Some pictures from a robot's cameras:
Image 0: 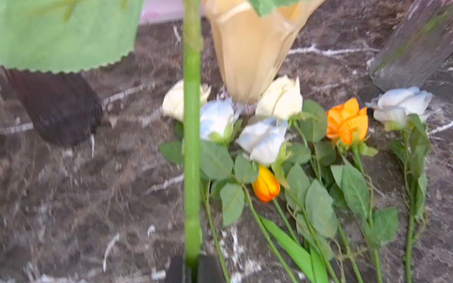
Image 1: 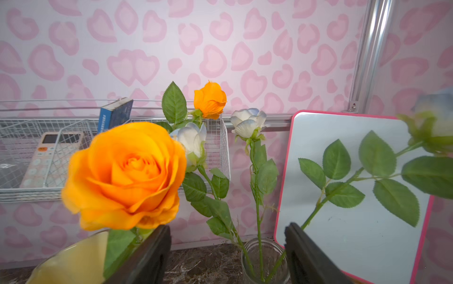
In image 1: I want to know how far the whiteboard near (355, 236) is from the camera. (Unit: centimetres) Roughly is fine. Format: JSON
{"estimate_cm": 37}
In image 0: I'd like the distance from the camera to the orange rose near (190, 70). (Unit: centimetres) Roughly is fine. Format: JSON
{"estimate_cm": 9}
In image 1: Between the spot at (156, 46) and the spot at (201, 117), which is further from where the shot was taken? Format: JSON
{"estimate": "spot at (156, 46)"}
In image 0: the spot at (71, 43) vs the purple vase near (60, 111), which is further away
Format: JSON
{"estimate": "purple vase near (60, 111)"}
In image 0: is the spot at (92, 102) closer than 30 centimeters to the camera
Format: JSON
{"estimate": false}
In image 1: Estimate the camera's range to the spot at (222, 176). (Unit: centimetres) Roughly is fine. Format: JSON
{"estimate_cm": 23}
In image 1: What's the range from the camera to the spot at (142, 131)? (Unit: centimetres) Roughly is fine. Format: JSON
{"estimate_cm": 11}
